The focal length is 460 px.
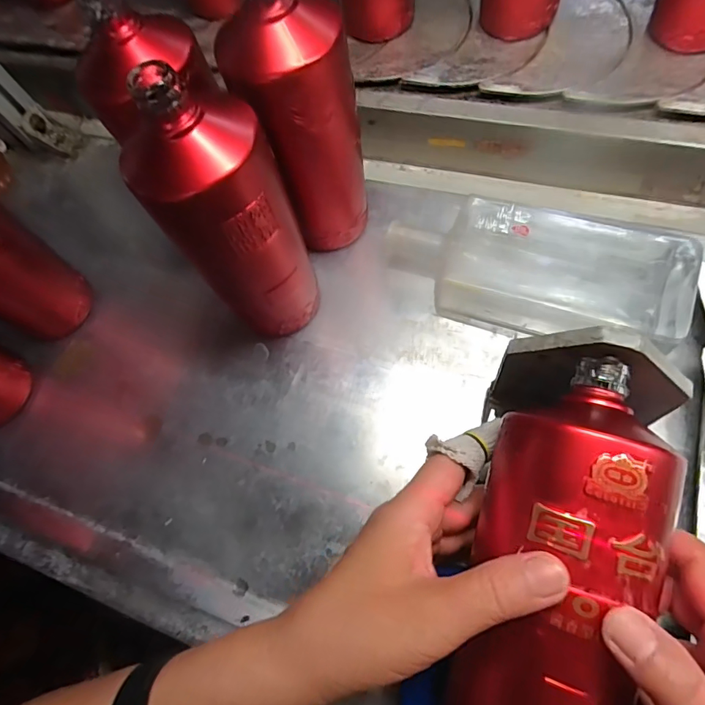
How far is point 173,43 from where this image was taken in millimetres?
304

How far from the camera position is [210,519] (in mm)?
357

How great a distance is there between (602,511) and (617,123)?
357 mm

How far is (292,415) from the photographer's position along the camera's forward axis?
37.8cm

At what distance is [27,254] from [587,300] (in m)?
0.45

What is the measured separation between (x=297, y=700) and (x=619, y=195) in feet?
1.59

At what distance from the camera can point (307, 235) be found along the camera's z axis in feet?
1.33

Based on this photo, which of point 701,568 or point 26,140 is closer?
point 701,568

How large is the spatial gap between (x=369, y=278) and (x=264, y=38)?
0.658 ft

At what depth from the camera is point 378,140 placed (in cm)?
48.7

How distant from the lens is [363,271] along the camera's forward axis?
0.43 meters

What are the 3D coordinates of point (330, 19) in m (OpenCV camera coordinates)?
(-0.013, -0.207, 0.285)

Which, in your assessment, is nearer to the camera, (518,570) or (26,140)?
(518,570)

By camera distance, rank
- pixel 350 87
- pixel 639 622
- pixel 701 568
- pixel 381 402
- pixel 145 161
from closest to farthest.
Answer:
pixel 639 622
pixel 701 568
pixel 145 161
pixel 350 87
pixel 381 402

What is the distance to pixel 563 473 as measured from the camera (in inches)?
8.45

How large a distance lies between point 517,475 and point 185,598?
0.835 feet

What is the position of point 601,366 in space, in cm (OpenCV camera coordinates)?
(12.8, 0.7, 23.7)

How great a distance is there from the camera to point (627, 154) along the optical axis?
40.0cm

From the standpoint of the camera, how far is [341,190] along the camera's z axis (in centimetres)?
37.3

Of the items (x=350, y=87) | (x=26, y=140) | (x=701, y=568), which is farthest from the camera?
(x=26, y=140)

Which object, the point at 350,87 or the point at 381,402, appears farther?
the point at 381,402

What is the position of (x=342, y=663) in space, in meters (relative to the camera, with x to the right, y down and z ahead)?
(-0.004, 0.126, 0.186)

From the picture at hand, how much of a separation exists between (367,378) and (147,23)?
11.25 inches
